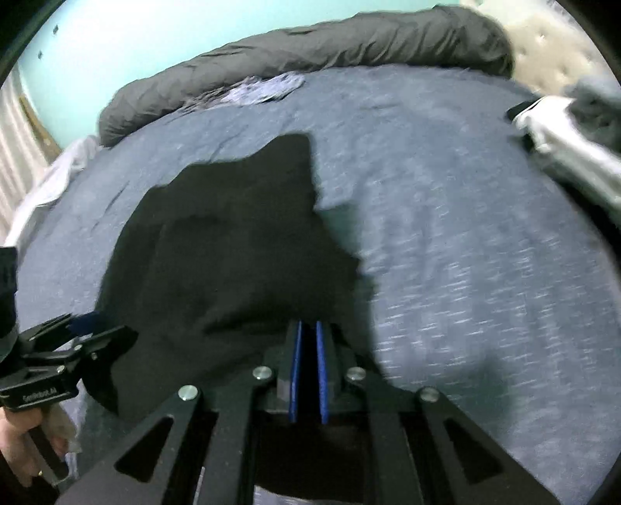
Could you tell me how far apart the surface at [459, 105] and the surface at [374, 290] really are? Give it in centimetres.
That's roughly 43.1 centimetres.
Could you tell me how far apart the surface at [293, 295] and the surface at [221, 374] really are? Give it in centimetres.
That's roughly 6.8 centimetres.
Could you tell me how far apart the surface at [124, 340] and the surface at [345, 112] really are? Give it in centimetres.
That's roughly 42.6 centimetres.
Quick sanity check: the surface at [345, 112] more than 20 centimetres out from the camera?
Yep.
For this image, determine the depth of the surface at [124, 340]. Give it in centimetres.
About 12.9 centimetres.
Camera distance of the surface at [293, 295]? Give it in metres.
Somewhere near 0.147 metres.
